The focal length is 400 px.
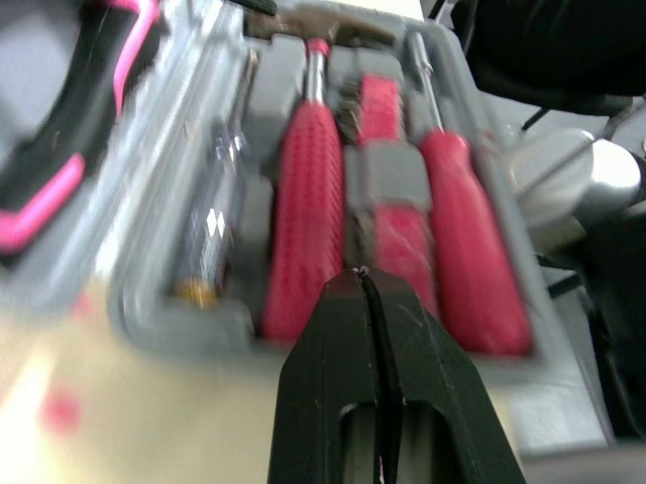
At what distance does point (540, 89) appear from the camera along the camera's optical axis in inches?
34.05

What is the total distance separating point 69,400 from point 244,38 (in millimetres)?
159

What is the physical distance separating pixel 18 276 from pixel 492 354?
0.402 ft

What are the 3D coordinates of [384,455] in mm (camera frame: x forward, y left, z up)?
(62, -9, -33)

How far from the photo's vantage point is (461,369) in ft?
0.20

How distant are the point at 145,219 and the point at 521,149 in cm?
31.2

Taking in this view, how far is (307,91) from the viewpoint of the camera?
0.542 ft

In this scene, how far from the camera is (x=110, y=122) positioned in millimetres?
130

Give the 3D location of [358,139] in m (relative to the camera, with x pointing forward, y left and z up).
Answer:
(0.148, -0.012, 0.040)

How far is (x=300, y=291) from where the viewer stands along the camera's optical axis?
0.349 feet

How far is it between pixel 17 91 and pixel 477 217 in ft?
0.50

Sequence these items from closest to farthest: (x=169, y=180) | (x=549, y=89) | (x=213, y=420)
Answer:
(x=213, y=420) < (x=169, y=180) < (x=549, y=89)

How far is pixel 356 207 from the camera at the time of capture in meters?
0.13

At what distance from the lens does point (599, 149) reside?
0.942 feet

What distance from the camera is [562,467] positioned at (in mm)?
113

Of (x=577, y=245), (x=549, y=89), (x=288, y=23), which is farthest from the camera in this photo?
(x=549, y=89)

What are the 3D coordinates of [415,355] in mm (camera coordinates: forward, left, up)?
(62, -14, -17)

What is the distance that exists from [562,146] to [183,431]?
325 mm

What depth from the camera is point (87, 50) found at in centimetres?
14.5

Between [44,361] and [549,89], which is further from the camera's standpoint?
[549,89]

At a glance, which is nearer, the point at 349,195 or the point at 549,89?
the point at 349,195

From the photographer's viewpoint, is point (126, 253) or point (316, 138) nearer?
point (126, 253)

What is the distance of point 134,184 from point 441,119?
0.12m
